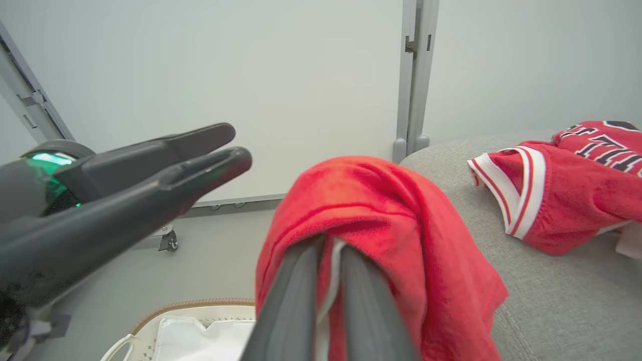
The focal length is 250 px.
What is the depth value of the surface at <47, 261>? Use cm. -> 6.8
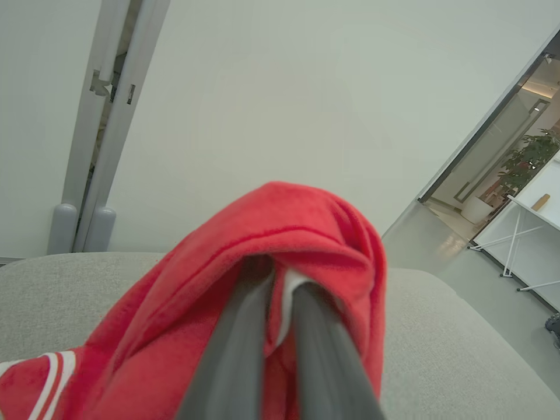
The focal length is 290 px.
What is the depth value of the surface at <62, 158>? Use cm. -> 49.8
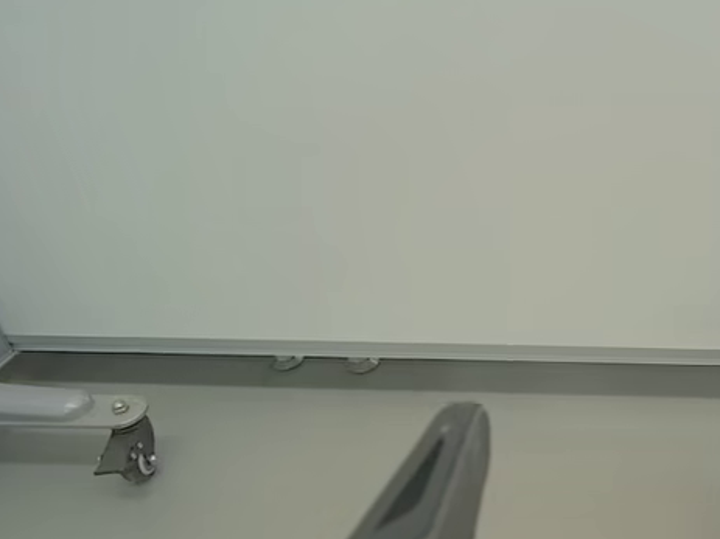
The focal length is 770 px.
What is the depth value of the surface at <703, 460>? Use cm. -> 68.8
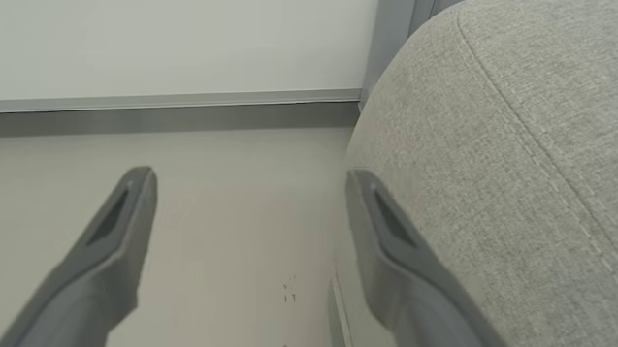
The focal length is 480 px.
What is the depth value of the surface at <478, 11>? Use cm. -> 26.8
